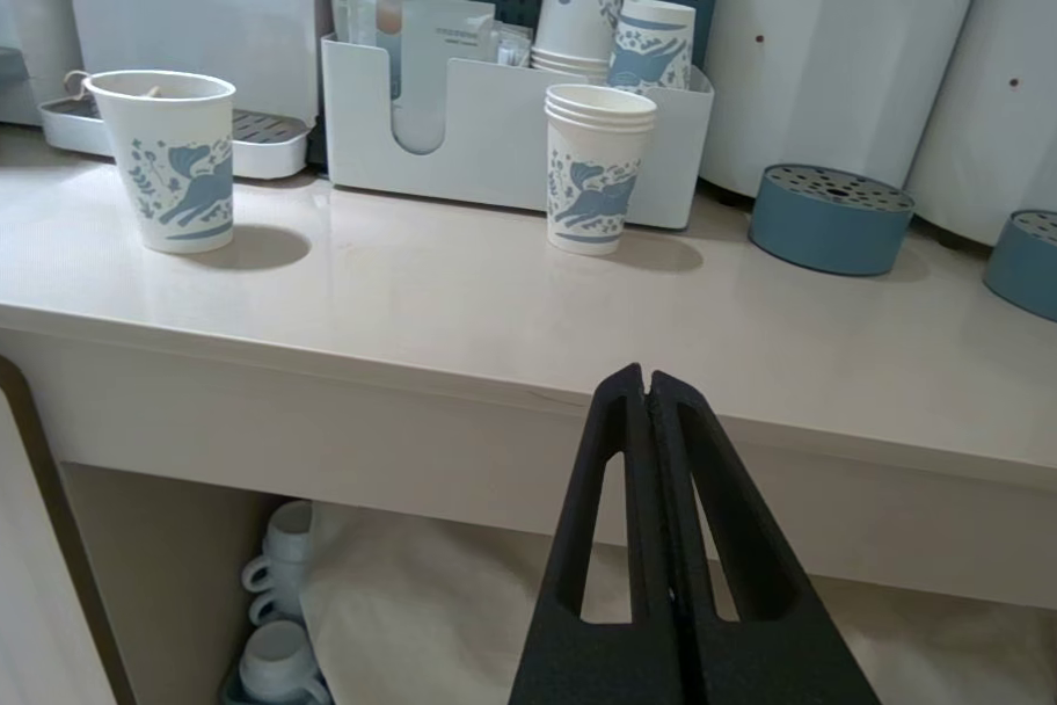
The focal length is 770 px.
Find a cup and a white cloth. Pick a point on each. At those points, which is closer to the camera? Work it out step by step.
Cup: at (166, 108), depth ≈ 39.7 cm
White cloth: at (418, 593), depth ≈ 67.3 cm
Depths: 39.7 < 67.3
Closer: cup
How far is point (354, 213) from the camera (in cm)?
54.0
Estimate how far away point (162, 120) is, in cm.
39.9
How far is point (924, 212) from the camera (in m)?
0.667
